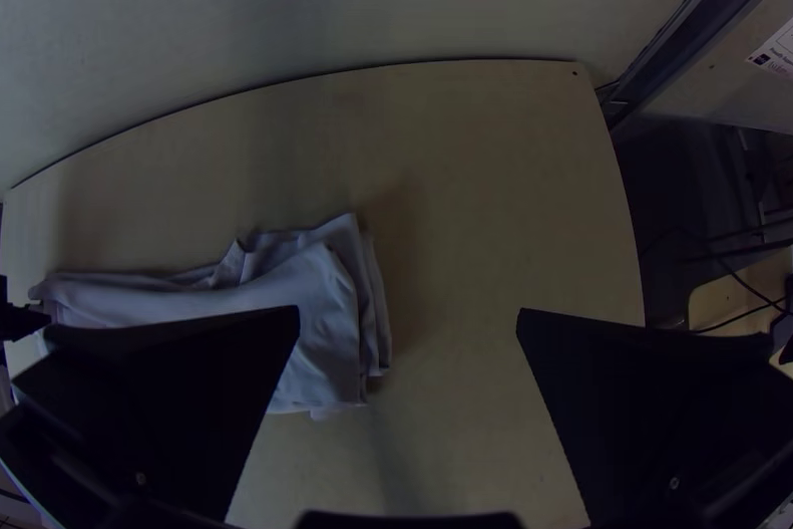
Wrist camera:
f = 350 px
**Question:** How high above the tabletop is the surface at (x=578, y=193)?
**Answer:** 0 inches

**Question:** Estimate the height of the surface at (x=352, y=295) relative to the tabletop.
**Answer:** 2 inches

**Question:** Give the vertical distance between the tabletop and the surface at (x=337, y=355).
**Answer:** 2 inches

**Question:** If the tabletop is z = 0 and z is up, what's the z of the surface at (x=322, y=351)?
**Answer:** 2 inches

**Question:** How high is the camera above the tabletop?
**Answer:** 13 inches

